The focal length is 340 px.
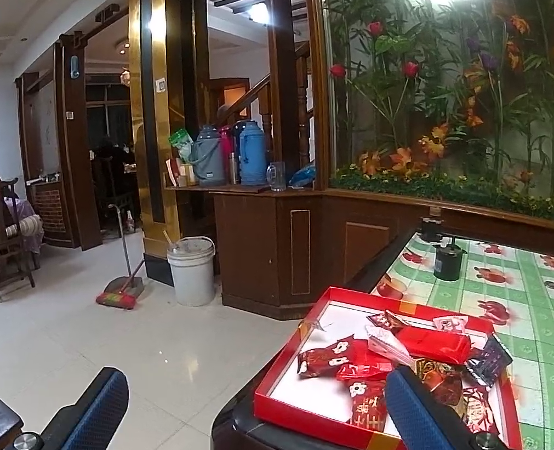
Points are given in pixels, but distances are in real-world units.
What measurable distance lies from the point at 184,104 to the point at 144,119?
0.304 m

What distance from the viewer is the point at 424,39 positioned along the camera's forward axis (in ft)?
4.426

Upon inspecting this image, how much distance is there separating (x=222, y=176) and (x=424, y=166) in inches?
44.05

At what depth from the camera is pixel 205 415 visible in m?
1.137

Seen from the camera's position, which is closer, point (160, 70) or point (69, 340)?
point (69, 340)

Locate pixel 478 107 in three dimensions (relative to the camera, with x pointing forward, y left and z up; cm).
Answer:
(131.1, -93.5, 58.2)

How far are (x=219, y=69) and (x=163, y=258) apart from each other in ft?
13.193

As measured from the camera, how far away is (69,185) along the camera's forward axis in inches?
126.59

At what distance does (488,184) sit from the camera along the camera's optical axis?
138.6cm

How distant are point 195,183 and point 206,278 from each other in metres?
0.596

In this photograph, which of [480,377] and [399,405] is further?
[480,377]

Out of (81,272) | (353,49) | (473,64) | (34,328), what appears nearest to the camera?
(473,64)

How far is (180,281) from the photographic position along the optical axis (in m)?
2.047

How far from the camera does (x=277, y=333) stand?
5.679 feet

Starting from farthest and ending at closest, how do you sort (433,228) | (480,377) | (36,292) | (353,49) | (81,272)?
(81,272) → (36,292) → (353,49) → (433,228) → (480,377)

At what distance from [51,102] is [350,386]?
4768mm

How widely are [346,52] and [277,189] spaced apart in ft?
2.743

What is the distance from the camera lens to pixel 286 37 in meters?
1.719

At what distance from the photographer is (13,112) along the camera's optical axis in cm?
369.5

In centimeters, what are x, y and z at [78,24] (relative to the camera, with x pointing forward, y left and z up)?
(262.8, 197.7, 219.9)

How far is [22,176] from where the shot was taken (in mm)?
3916

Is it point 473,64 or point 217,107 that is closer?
point 473,64

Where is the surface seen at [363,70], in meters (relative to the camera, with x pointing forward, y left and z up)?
(1.563, -0.444, 0.799)
